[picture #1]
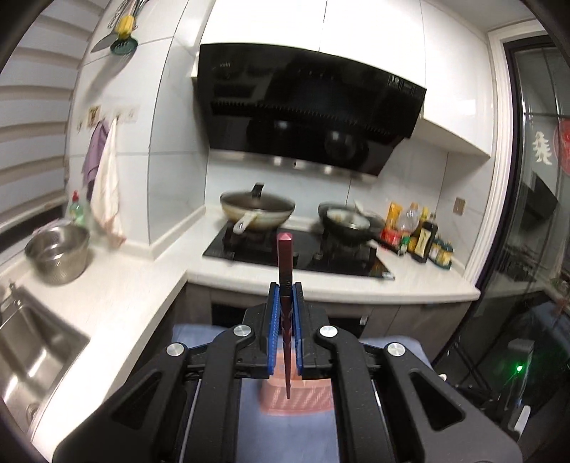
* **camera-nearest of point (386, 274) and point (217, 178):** Point (386, 274).
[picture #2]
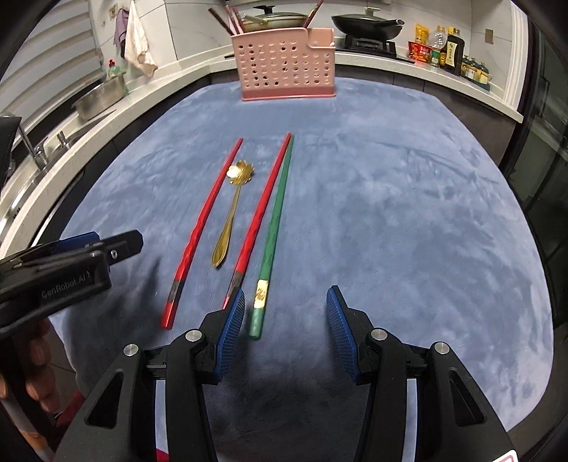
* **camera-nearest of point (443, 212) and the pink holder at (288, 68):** Point (443, 212).
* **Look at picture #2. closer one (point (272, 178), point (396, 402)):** Point (396, 402).
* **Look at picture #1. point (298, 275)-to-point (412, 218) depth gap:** 0.397 m.
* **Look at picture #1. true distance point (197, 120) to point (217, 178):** 0.374 m.
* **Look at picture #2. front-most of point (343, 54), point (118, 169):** Point (118, 169).
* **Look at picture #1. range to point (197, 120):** 0.838 m.
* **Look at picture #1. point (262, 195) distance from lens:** 0.928 m.
